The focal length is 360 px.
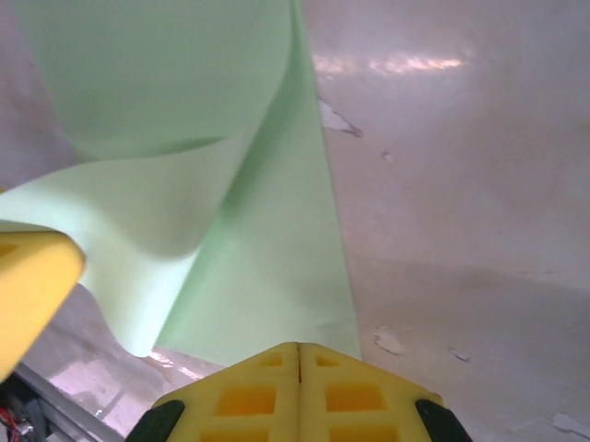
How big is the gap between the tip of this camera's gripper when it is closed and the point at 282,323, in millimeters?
15

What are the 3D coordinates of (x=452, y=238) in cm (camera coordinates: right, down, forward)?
(3.1, 0.3, 7.1)

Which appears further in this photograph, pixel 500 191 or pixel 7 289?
pixel 7 289

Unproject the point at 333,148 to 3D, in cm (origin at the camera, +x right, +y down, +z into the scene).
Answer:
(0.8, -1.6, 7.7)

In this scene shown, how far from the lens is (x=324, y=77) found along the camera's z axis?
0.072 meters

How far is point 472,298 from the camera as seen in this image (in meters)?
0.073

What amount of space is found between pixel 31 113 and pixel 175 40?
8.6 centimetres

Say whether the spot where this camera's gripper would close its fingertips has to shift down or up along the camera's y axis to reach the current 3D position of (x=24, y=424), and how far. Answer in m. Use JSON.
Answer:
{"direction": "down", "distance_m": 0.138}

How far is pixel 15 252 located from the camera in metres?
0.086

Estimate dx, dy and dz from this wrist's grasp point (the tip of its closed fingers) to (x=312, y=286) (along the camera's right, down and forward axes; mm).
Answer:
(4, -19, 1)

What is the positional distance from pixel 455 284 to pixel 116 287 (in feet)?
0.305

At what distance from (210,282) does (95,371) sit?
13.8cm

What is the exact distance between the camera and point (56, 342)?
0.219 meters

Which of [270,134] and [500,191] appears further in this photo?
[270,134]

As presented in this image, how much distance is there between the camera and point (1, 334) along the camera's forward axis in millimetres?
87

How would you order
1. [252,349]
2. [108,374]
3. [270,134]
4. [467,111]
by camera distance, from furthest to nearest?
[108,374]
[252,349]
[270,134]
[467,111]

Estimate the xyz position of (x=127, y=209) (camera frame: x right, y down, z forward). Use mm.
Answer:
(-42, -4, 91)

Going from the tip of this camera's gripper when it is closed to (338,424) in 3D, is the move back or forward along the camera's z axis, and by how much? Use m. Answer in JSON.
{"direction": "back", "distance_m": 0.036}

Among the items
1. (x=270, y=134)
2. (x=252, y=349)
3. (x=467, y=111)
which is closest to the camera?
(x=467, y=111)

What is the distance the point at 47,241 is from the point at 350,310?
78mm

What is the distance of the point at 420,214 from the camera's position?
72mm

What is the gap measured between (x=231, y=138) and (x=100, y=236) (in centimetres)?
4.3

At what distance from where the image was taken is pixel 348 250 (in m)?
0.084

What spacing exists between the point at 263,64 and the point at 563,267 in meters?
0.070

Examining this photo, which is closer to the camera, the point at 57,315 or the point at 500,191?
the point at 500,191

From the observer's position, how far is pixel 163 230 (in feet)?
0.307

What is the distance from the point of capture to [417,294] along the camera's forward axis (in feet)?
0.261
